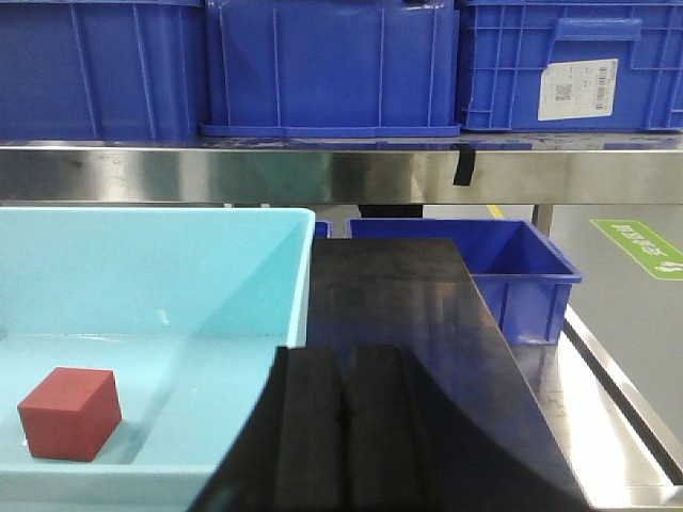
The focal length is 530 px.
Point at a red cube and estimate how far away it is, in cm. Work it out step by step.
Location: (69, 412)
Edge pixels: (18, 410), (120, 417)
Apparent span = √((120 − 18)² + (417 − 410)²) = 102 px
True span ≈ 5.5 cm
Distance from the camera = focal length × true span / apparent span = 530 × 5.5 / 102 = 28.6 cm
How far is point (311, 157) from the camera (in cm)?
56.3
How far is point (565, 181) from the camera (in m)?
0.58
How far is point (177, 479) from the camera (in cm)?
18.4
